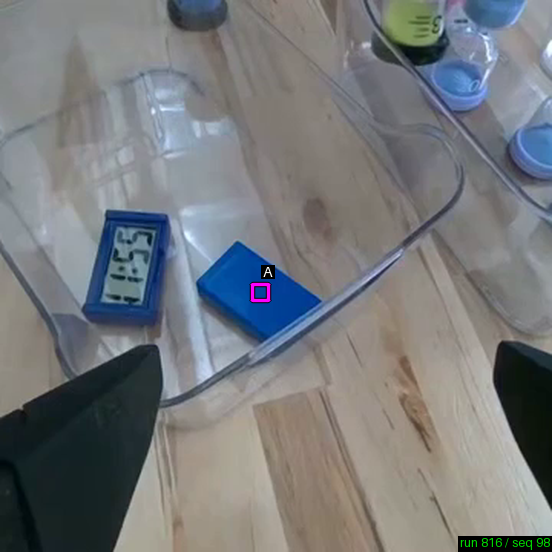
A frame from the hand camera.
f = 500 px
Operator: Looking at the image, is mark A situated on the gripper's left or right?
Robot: left
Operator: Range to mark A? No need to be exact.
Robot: Approximately 26 cm.
